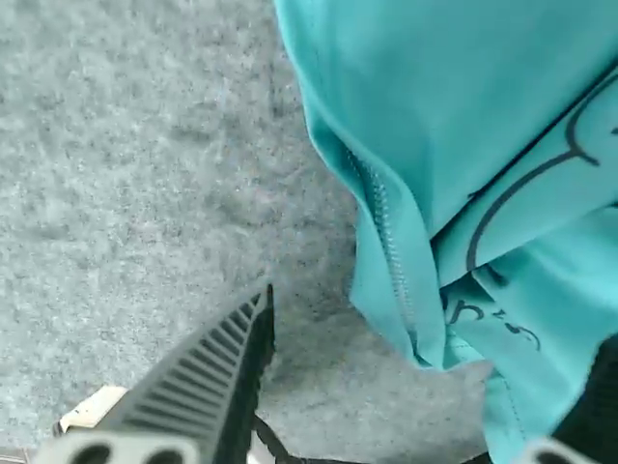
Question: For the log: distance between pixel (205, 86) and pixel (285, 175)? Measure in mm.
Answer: 38 mm

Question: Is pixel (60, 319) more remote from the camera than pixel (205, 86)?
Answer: yes

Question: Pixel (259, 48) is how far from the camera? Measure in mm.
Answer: 122 mm

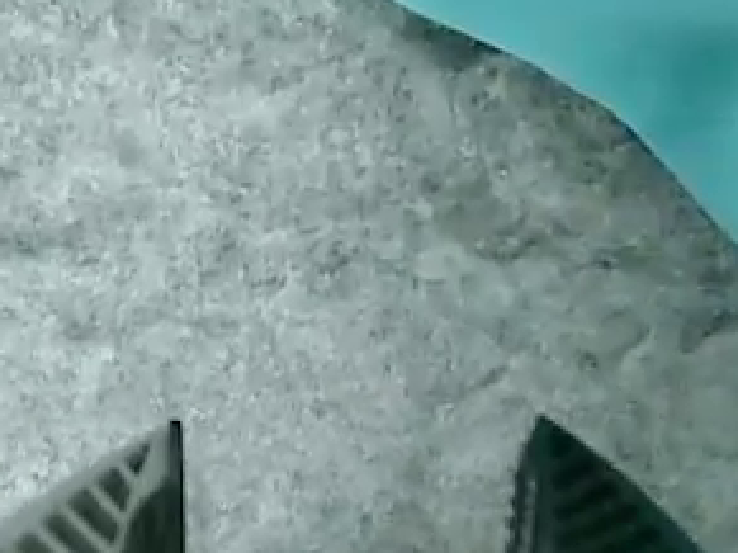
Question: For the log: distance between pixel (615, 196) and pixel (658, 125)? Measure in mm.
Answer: 13 mm

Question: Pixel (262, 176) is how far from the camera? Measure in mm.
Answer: 178 mm

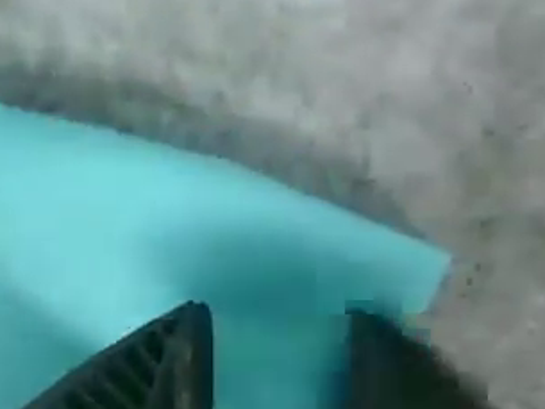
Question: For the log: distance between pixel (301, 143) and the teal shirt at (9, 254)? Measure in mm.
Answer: 51 mm

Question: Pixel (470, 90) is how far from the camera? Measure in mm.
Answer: 141 mm

